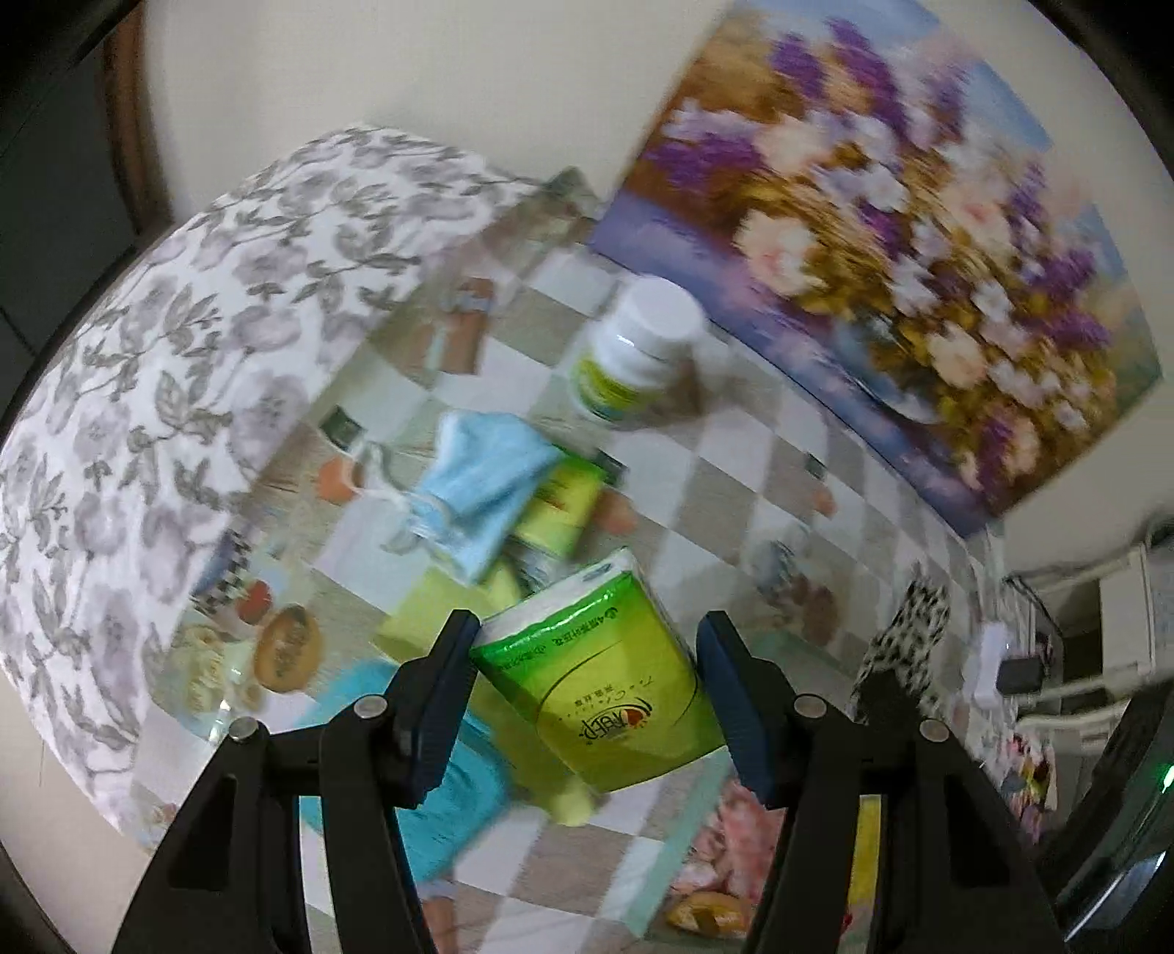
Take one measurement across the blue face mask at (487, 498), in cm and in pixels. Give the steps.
Real size ~ 5.5 cm
Opposite edges: (433, 464), (517, 517)
Size in pixels = sqrt((517 - 433)**2 + (517 - 464)**2) = 99 px
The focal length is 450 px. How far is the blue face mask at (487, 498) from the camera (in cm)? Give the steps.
Distance from the camera = focal length * real size / size in pixels = 450 * 5.5 / 99 = 25.0 cm
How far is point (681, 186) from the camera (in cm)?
30.8
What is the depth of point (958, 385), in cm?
32.7
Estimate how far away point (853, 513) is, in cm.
37.4
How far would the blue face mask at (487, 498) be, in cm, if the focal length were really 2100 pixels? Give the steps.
Distance from the camera = focal length * real size / size in pixels = 2100 * 5.5 / 99 = 116.7 cm
